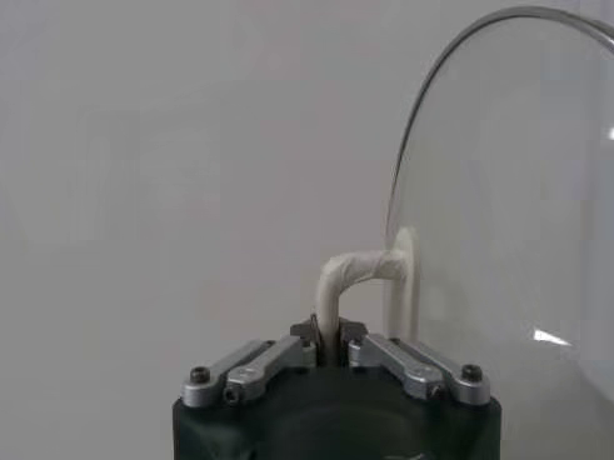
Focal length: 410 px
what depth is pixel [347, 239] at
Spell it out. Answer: Fifty-two centimetres
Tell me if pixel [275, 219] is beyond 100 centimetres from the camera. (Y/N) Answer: N
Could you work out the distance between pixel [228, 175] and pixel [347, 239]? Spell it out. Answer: Seventeen centimetres
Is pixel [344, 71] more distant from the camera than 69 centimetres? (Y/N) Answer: N
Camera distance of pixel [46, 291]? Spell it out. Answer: Fifty-five centimetres
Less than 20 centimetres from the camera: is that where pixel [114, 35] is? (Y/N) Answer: N
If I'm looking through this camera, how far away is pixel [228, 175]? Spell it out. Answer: Fifty-three centimetres
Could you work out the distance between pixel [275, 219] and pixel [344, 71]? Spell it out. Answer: Twenty centimetres
